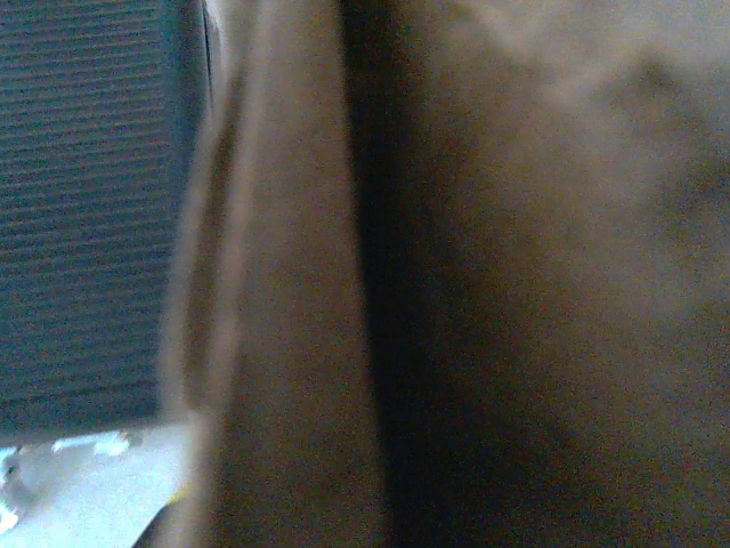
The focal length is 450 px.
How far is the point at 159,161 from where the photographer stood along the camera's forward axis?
0.163 m

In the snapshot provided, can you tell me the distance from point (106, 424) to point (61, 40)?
0.477ft

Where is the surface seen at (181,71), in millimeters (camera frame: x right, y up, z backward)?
(-69, 80, -173)

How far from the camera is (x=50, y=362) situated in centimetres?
14.6

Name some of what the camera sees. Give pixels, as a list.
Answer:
- cardboard [513,274]

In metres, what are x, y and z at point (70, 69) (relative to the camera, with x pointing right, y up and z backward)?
(-0.110, 0.079, -0.169)

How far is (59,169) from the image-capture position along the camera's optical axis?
0.160m

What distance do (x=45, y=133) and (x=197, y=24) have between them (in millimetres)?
75

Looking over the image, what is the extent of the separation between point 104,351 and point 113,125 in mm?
83

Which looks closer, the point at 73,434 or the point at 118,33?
the point at 73,434

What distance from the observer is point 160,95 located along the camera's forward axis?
16.8cm

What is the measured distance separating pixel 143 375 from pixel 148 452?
7.7 centimetres

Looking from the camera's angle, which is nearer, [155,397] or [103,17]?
[155,397]

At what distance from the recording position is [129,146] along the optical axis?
0.163 meters

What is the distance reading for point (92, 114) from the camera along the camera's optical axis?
0.165 meters

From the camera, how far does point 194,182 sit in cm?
16.3

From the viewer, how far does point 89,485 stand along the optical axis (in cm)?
19.8

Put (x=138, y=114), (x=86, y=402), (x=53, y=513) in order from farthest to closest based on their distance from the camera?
(x=53, y=513) → (x=138, y=114) → (x=86, y=402)
